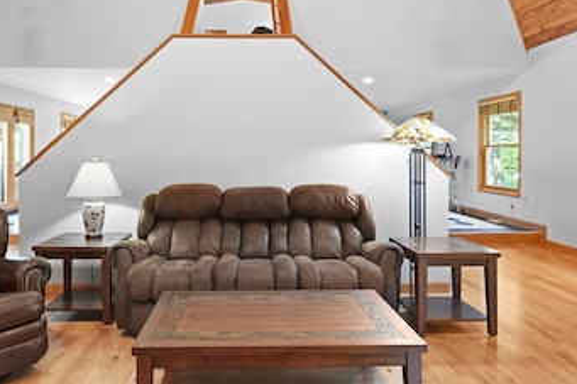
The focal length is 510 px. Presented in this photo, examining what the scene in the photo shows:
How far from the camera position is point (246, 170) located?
184 inches

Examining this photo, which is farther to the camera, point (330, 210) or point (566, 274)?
point (566, 274)

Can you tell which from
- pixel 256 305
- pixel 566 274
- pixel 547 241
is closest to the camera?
pixel 256 305

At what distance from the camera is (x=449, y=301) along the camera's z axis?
410 centimetres

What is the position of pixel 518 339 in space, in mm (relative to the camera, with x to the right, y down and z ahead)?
(1514, 963, 3626)

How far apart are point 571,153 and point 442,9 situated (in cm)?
231

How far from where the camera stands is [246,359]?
2.19 metres

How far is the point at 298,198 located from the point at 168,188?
105cm

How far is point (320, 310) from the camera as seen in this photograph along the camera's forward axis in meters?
2.66

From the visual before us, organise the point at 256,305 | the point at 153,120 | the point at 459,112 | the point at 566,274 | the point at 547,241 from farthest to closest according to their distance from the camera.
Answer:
the point at 459,112 → the point at 547,241 → the point at 566,274 → the point at 153,120 → the point at 256,305

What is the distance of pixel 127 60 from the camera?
243 inches

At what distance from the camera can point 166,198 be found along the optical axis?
403 centimetres

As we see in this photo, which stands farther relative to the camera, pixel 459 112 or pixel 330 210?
pixel 459 112

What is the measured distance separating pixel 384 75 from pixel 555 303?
3680 millimetres

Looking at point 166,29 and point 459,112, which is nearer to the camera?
point 166,29

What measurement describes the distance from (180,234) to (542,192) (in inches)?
198

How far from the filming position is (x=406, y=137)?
13.3 ft

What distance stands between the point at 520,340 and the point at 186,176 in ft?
9.45

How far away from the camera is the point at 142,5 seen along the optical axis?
6172mm

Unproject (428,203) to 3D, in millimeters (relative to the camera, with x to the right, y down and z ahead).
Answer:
(1236, 91, 4706)

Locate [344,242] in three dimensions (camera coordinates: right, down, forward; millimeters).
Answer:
(413, 376, 4006)

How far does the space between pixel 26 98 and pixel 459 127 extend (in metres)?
7.38

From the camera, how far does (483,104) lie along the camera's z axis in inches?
322
